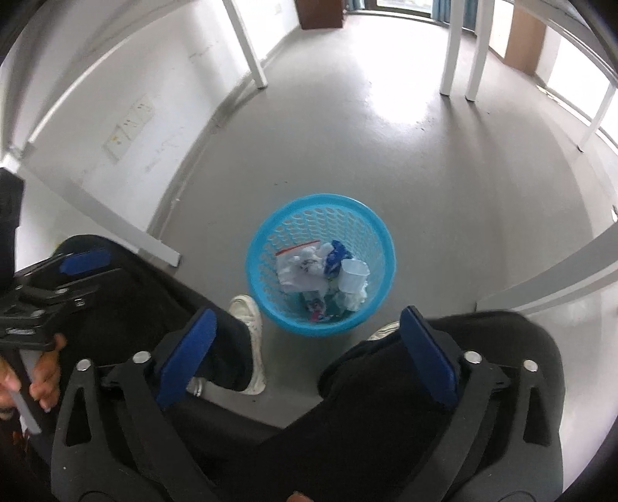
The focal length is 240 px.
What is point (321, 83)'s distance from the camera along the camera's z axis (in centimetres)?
108.9

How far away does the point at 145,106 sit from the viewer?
2.003 feet

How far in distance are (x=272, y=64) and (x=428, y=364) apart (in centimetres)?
183.7

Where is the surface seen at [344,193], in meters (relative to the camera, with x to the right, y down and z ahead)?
(0.121, -0.170, 0.770)

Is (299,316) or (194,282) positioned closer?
(299,316)

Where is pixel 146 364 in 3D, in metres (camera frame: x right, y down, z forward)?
(-0.058, 0.043, 0.062)

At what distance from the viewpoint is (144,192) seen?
2.398 ft

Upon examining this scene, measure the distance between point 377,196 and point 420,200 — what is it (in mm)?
150

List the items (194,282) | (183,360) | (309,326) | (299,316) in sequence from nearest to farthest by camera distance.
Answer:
1. (183,360)
2. (309,326)
3. (299,316)
4. (194,282)

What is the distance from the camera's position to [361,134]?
87.1cm

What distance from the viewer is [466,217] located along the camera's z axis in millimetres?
657

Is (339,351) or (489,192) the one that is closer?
(339,351)

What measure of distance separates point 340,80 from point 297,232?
104.4cm

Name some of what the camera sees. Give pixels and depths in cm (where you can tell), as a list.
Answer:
- round blue perforated trash basket (371,220): 44.1 cm
- clear plastic cup (353,272)
- blue wrapper (334,253): 54.5 cm

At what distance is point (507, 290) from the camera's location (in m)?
0.396

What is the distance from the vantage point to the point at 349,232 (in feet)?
1.771

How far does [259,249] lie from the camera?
468 mm

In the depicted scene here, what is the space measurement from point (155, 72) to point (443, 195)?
1.166m
